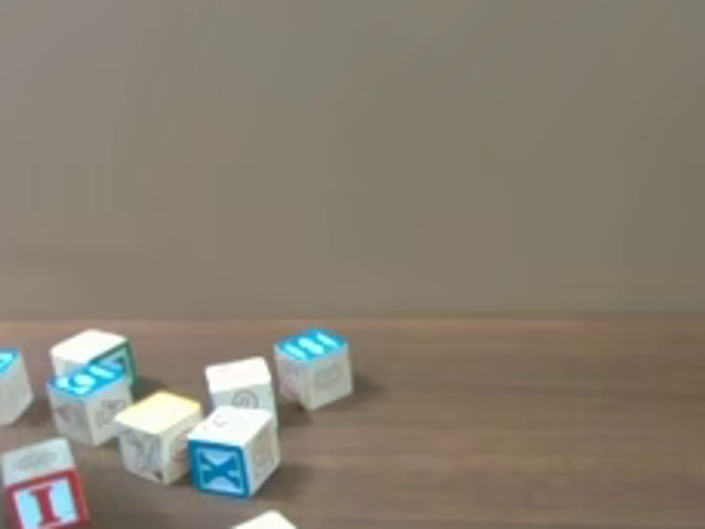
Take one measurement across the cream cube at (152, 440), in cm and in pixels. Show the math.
Actual size ≈ 4.1 cm
Opposite edges: (144, 474), (165, 391)
Size in the image = √((165 - 144)² + (474 - 391)²) = 86 px
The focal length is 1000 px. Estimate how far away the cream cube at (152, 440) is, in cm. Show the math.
Depth = focal length · actual size / size in the image = 1000 · 4.1 / 86 = 47.7 cm
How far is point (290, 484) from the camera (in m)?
0.471
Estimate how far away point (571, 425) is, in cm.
51.1
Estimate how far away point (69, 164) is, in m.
0.623
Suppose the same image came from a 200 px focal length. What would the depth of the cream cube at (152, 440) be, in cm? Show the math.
Depth = focal length · actual size / size in the image = 200 · 4.1 / 86 = 9.5 cm
